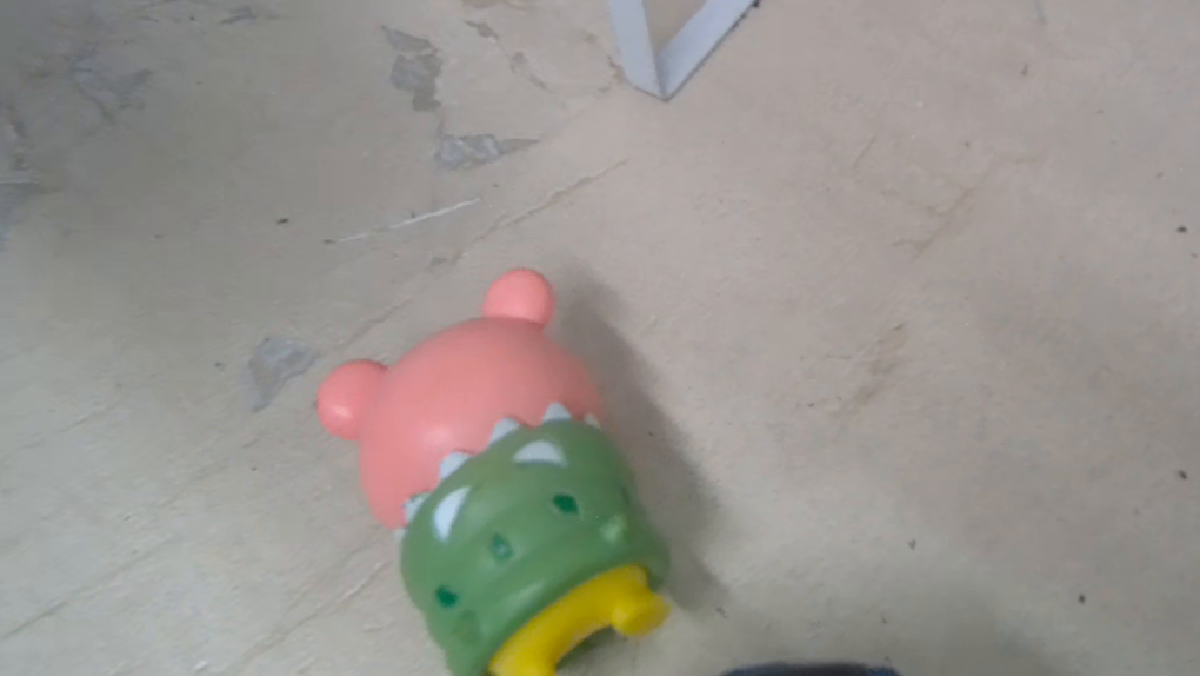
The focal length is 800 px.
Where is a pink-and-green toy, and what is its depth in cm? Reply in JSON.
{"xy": [500, 482], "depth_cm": 12.1}
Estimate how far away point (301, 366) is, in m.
0.18
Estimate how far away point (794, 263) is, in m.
0.19
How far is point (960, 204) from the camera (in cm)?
19.0
